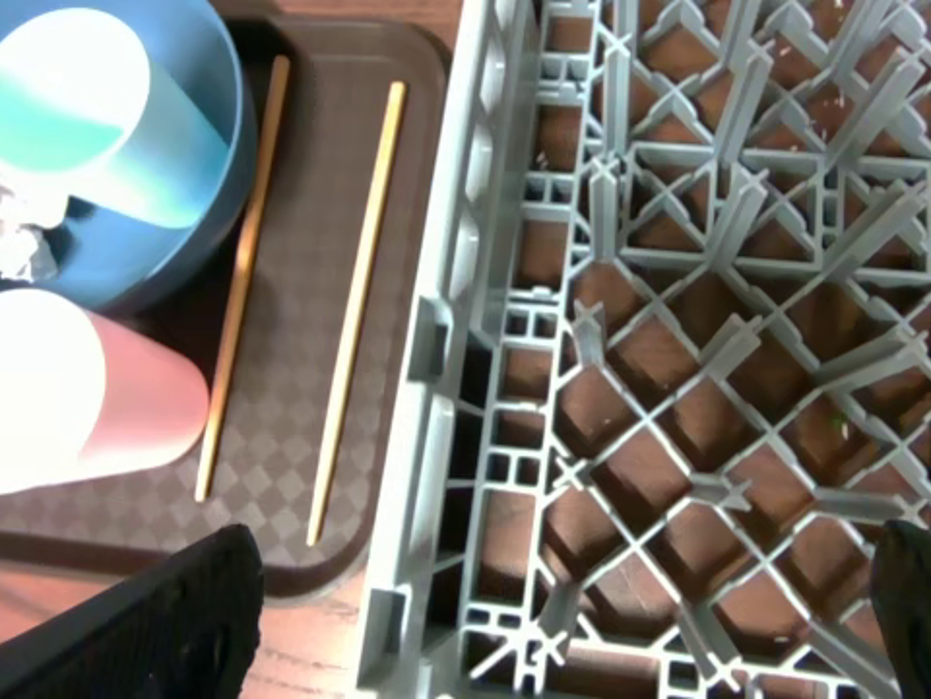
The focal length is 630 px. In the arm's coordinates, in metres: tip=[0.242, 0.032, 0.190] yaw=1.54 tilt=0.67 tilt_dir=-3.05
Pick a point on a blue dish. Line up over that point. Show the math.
Blue dish: pixel (125, 259)
Spot straight below the gripper: (594, 526)
Error right in the image ≈ -0.248 m
Error up in the image ≈ 0.132 m
Image right, in the arm's axes = (cos(yaw), sin(yaw)) = (cos(1.54), sin(1.54)) = (0.031, 1.000)
Image up, in the arm's axes = (-sin(yaw), cos(yaw)) = (-1.000, 0.031)
Move = error right × image right + error up × image up = -0.248 × (0.031, 1.000) + 0.132 × (-1.000, 0.031) = (-0.140, -0.244) m
Target = tip + move = (0.242, 0.032) + (-0.140, -0.244) = (0.102, -0.212) m
Distance to move = √((-0.140)² + (-0.244)²) = 0.281 m
Lined up before moving (within 0.02 m)? 0.281 ≥ 0.02, so no
